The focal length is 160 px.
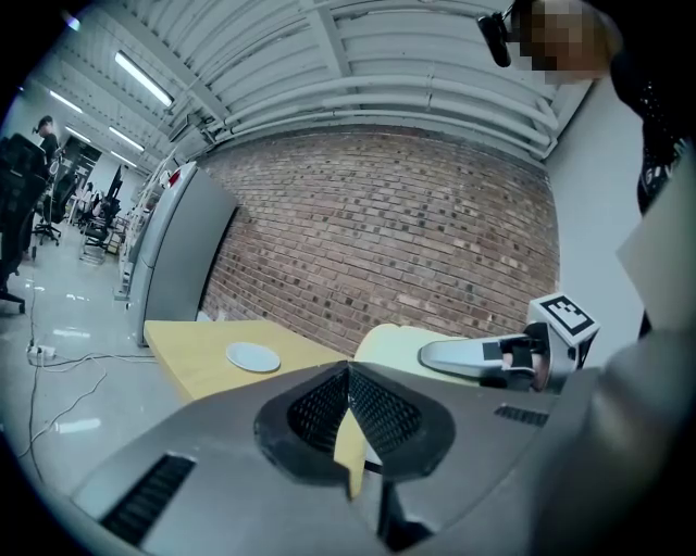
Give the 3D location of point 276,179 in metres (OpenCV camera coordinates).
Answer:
(-0.690, -0.959, 1.376)

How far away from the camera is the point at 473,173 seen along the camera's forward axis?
925 mm

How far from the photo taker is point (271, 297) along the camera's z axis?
3.714 ft

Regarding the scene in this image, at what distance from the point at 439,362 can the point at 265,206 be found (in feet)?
5.358

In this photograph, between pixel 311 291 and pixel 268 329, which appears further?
pixel 311 291

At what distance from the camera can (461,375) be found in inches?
5.06

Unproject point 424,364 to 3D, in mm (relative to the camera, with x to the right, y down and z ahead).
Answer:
(78, 87, 147)

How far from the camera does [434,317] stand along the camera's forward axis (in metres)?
0.843

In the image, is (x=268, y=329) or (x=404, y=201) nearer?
(x=268, y=329)

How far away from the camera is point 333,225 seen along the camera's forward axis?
1103 mm

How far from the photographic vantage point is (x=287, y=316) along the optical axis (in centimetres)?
106.9

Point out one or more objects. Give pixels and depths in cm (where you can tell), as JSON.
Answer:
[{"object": "bread", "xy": [393, 344]}, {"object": "plate", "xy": [252, 356], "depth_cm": 42.5}]

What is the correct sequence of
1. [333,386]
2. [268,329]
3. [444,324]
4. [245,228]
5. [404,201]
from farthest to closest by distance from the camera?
[245,228] > [404,201] > [444,324] > [268,329] > [333,386]

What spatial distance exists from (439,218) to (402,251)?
334mm

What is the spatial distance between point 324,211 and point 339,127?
1095 mm

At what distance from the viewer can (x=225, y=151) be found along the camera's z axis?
6.500 ft

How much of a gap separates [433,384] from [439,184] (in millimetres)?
1301

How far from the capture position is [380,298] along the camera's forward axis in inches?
36.96
